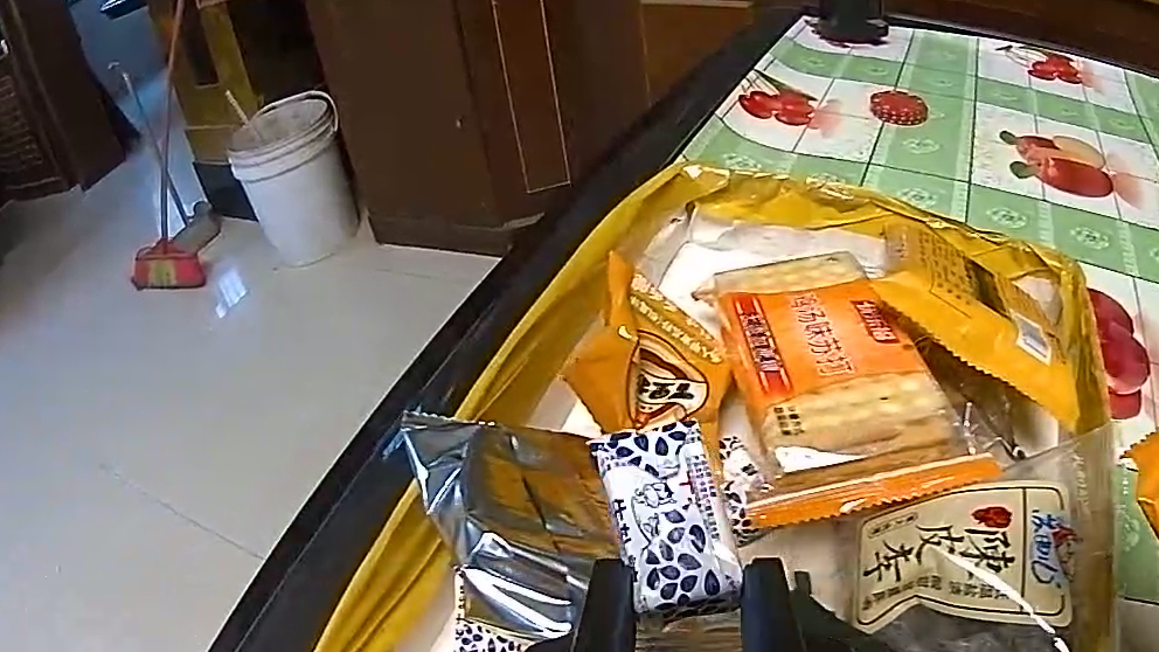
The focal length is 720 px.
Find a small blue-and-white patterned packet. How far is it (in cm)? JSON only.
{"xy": [671, 528], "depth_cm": 12.1}
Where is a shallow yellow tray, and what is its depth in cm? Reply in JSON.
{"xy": [494, 382], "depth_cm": 21.8}
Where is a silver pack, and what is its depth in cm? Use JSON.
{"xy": [511, 528], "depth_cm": 15.0}
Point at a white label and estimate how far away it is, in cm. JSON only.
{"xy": [966, 563], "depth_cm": 16.8}
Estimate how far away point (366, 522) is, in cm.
23.0
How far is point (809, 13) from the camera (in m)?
0.598
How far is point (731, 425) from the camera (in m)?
0.232
